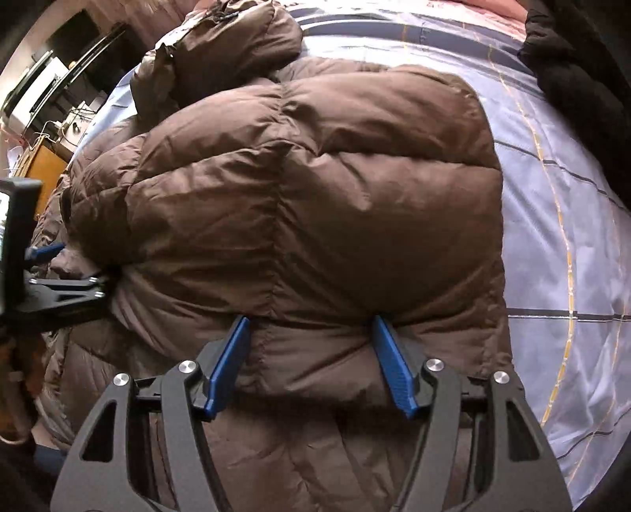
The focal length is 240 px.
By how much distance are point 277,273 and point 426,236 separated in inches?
3.07

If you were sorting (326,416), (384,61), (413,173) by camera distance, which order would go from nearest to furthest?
1. (413,173)
2. (326,416)
3. (384,61)

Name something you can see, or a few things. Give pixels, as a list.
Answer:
- pale blue checked bedsheet (559,220)

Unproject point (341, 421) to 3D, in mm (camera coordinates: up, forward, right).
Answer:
(-105, 133, 19)

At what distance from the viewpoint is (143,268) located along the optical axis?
146 millimetres

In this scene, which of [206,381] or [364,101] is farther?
[364,101]

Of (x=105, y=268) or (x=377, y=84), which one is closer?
(x=377, y=84)

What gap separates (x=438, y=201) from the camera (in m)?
0.103

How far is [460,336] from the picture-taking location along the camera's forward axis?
11.0 cm

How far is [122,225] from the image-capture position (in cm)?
14.9

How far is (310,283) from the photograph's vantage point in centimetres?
12.2

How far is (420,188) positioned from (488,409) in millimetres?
99

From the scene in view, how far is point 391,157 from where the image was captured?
0.367 feet

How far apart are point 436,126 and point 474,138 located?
28 millimetres

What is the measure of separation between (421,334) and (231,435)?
0.151 metres

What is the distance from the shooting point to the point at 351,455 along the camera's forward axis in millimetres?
121

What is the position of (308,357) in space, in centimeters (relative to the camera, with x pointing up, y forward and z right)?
(-5.0, 12.0, -0.3)

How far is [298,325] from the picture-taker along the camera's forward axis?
0.413ft
